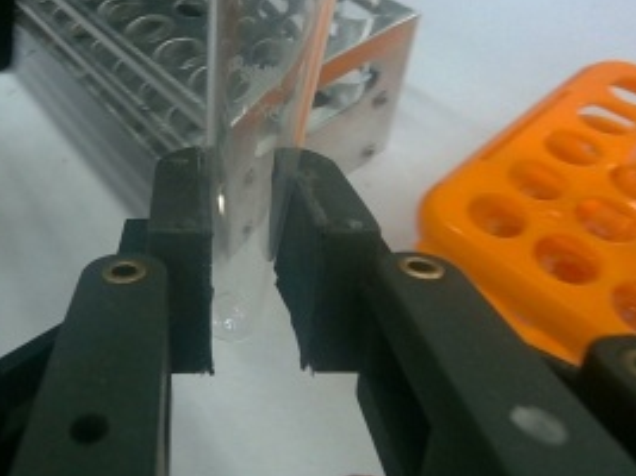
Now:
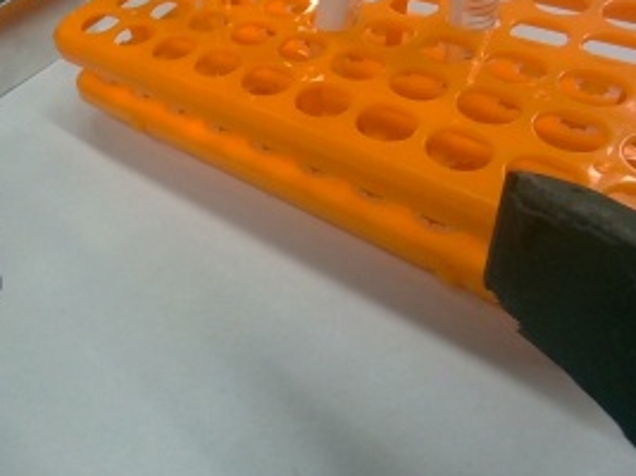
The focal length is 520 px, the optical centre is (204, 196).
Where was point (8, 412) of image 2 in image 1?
out of view
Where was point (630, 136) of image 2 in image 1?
out of view
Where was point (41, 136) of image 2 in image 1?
hidden
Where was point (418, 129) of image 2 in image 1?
out of view
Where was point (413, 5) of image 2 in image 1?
out of view
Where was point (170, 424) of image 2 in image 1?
out of view
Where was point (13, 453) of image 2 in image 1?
out of view
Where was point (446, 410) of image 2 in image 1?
out of view
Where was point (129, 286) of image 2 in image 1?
out of view
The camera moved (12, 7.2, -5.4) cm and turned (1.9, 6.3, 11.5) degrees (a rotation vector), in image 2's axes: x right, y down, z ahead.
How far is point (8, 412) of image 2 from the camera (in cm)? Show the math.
Match in image 1: out of view, so can't triangulate
Depth ≈ 16.7 cm
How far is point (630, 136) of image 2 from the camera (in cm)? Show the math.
Match in image 1: out of view, so can't triangulate
Depth ≈ 14.3 cm
